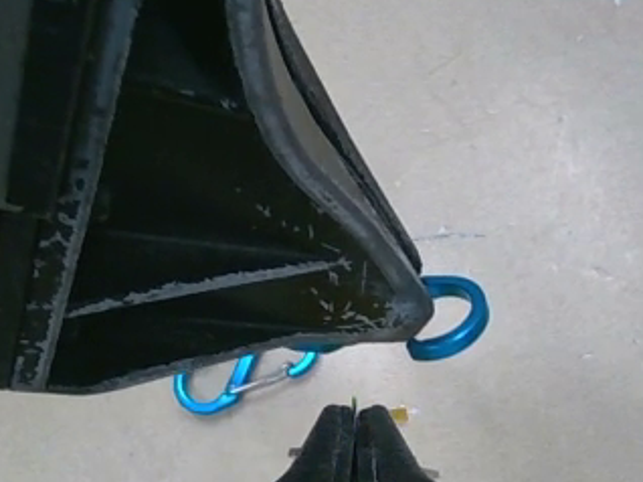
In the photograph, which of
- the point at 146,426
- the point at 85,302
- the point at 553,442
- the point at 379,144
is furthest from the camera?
the point at 379,144

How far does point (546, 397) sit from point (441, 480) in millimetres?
42

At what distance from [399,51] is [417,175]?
0.168 ft

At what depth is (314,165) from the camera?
0.363 ft

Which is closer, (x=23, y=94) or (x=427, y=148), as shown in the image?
(x=23, y=94)

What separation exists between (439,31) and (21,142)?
0.794 feet

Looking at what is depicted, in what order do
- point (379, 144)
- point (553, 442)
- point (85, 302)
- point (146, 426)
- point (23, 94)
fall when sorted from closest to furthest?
point (23, 94)
point (85, 302)
point (553, 442)
point (146, 426)
point (379, 144)

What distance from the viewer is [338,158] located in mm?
127

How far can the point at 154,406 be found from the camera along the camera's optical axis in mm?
272

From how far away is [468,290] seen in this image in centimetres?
16.7

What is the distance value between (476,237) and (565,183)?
0.116 ft

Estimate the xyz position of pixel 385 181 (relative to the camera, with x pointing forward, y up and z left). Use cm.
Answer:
(28.4, 2.1, -2.3)

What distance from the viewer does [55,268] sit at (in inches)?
4.11

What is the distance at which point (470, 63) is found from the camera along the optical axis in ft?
0.968

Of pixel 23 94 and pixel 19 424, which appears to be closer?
pixel 23 94

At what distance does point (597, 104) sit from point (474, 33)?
2.09 inches

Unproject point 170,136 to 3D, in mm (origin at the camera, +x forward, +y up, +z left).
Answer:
(110, 14, 20)

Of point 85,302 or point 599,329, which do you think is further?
point 599,329

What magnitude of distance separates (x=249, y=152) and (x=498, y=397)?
0.524 ft

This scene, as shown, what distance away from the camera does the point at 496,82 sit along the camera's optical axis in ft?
0.951

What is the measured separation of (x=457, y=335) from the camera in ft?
0.514

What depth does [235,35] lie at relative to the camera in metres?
0.085

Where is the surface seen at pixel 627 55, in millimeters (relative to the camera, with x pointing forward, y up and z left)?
(282, 65, -108)
